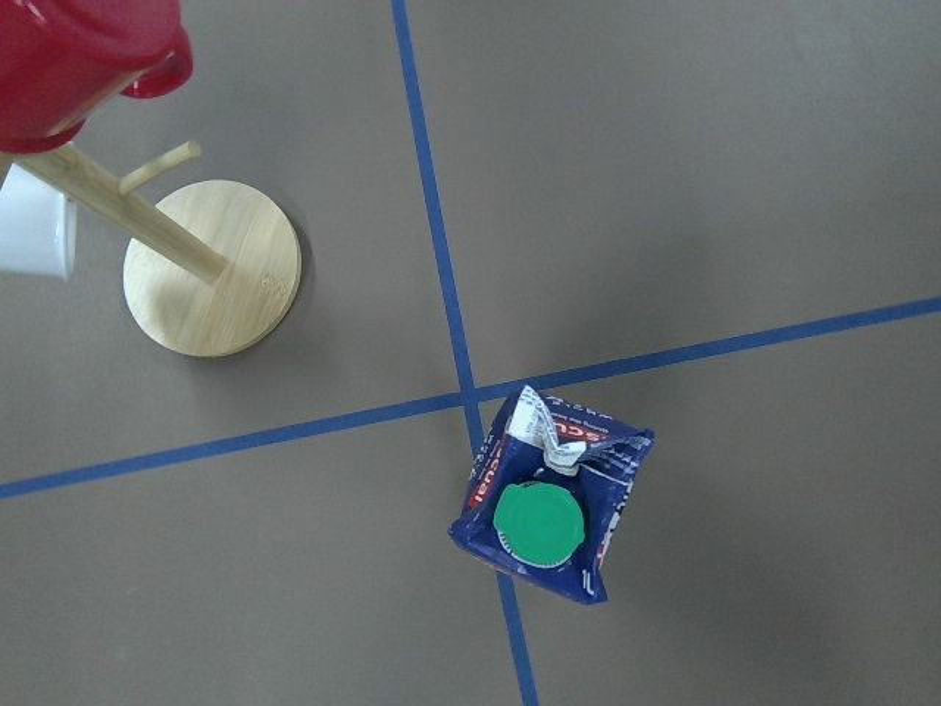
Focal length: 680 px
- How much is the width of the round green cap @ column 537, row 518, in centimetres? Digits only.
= 3.4
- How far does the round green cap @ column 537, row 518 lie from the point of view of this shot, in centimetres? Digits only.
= 26.3
